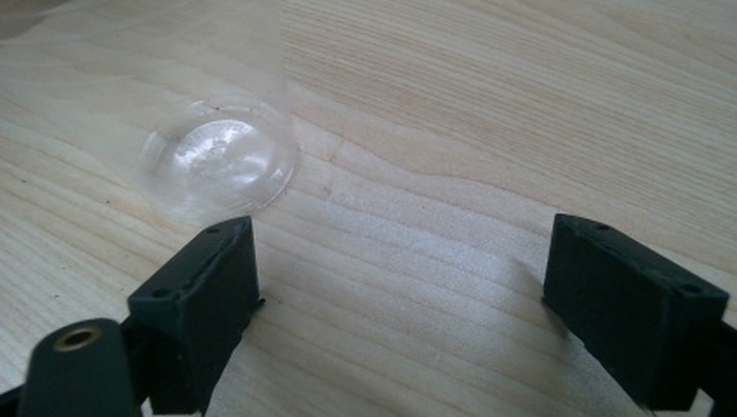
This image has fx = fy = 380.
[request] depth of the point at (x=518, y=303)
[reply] about 101 millimeters
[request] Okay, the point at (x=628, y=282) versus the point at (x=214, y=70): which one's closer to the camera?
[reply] the point at (x=628, y=282)
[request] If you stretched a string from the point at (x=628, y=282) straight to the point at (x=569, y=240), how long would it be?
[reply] about 16 millimeters
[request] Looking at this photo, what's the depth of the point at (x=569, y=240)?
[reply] about 80 millimeters
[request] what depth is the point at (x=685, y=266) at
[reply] about 106 millimeters
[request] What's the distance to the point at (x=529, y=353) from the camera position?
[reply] about 95 millimeters
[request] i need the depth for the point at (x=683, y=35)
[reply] about 155 millimeters
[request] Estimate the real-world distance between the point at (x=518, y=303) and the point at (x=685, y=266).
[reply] about 51 millimeters
